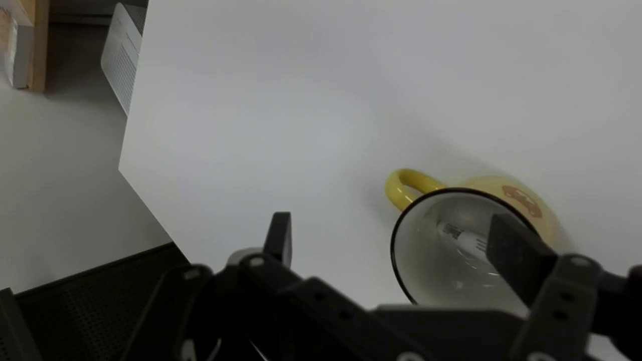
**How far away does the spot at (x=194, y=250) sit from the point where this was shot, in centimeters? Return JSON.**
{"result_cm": 57.9}

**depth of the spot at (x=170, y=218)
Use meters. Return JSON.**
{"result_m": 0.606}

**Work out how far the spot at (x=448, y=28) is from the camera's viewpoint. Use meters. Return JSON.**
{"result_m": 0.292}

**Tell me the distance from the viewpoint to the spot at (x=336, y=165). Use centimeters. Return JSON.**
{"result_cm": 38.2}

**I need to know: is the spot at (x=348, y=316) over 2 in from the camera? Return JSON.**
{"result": true}

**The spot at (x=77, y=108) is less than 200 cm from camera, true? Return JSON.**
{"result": true}

